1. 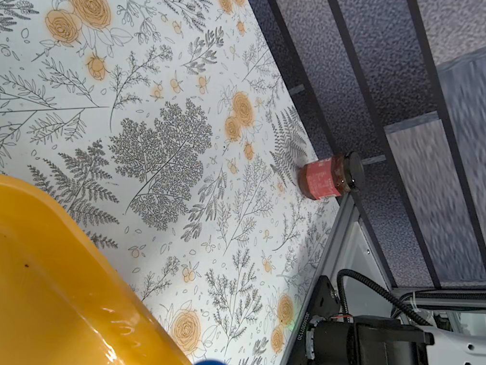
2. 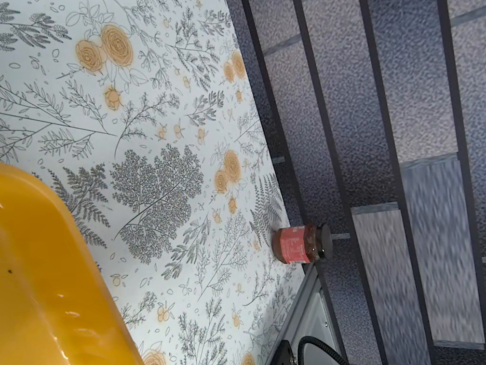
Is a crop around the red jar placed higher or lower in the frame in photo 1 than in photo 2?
higher

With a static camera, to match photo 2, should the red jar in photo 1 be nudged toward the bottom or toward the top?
toward the bottom

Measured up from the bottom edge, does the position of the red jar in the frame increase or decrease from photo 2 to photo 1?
increase

